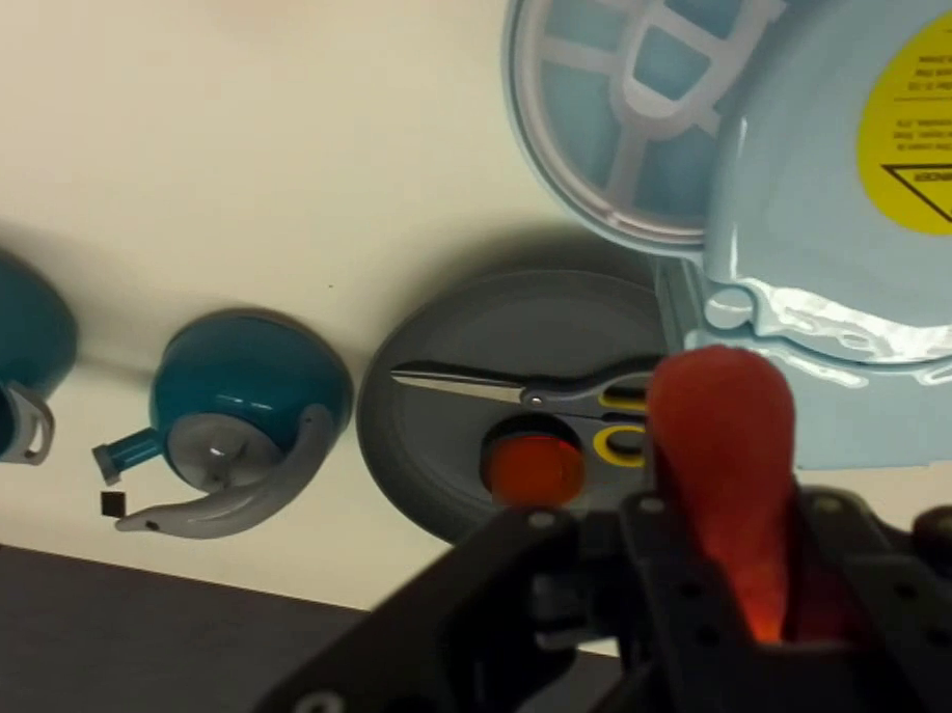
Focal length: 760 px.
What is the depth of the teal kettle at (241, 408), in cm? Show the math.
Physical size: about 14.8 cm
Opposite edges: (158, 532), (299, 324)
Size in pixels = sqrt((299 - 158)^2 + (532 - 324)^2) = 251 px
Distance = focal length * physical size / size in pixels = 760 * 14.8 / 251 = 44.8 cm
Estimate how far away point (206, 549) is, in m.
0.631
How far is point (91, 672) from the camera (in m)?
1.267
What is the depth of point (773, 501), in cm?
13.9
